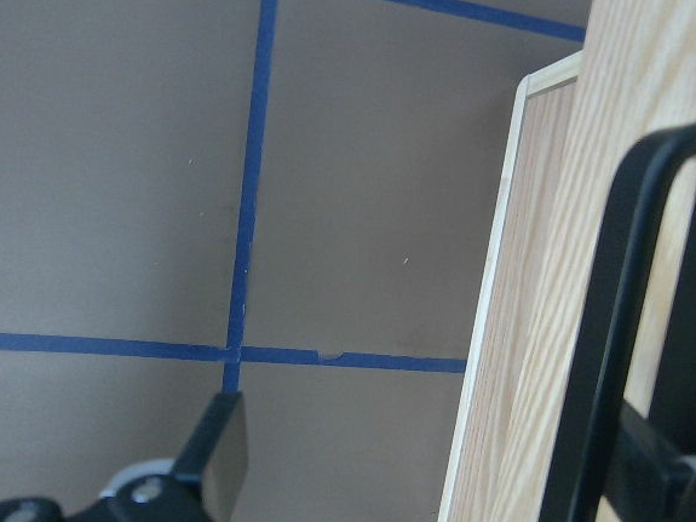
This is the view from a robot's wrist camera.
point <149, 408> depth:
14.2 in
point <286, 151> depth value:
14.0 in
point <286, 151>–point <96, 449> distance:
8.7 in
